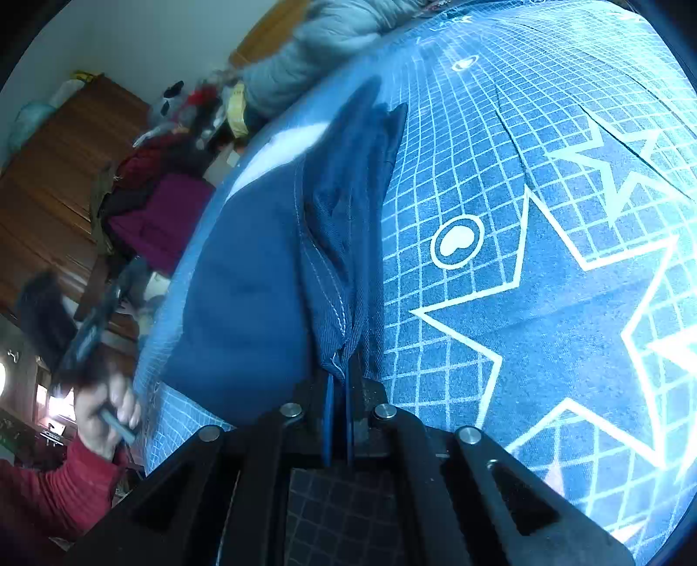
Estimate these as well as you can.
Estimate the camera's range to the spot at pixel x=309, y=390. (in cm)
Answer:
Estimated at 9.5 centimeters.
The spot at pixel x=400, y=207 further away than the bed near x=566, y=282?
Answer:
Yes
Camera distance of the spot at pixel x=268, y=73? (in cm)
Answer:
It's 91.1 centimeters away.
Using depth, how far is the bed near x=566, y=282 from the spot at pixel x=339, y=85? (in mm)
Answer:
About 699 millimeters, straight-line.
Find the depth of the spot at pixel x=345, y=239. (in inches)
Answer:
Looks like 6.0 inches.
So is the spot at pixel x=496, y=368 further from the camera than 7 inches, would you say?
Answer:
No
